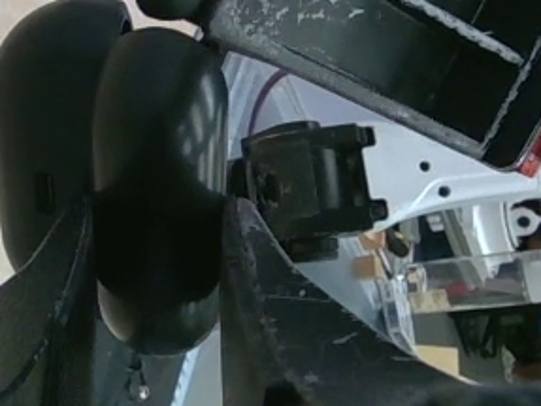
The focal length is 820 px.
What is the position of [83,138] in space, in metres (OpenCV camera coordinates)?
(-0.035, -0.012, 0.149)

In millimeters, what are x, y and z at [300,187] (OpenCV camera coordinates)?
(17, -10, 512)

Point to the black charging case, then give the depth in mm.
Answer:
[161, 189], 130 mm

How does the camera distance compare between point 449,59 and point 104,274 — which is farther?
point 449,59

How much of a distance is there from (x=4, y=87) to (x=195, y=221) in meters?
0.04

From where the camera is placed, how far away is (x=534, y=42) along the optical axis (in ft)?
0.61

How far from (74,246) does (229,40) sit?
5.4 cm

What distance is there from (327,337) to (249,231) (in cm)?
4.0

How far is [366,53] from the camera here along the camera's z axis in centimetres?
17.7

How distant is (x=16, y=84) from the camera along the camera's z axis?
144mm

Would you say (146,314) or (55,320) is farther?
(146,314)

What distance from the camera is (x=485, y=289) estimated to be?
1.15m

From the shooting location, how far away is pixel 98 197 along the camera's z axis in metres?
0.14

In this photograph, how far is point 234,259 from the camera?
118mm

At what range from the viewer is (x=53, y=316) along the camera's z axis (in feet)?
0.30

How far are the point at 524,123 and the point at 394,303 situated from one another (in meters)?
0.87

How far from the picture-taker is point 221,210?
141 millimetres
